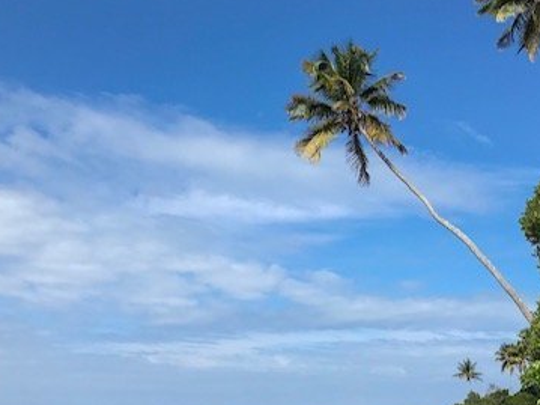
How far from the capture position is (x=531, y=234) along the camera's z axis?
1933 cm

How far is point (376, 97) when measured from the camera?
99.5 ft

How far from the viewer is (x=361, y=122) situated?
29943 millimetres

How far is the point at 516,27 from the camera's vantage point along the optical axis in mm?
28623

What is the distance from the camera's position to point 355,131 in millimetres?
30119

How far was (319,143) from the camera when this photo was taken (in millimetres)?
30329

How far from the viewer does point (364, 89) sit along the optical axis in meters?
30.3

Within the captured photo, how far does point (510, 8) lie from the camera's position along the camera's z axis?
93.6 feet

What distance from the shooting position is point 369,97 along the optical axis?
3029 cm
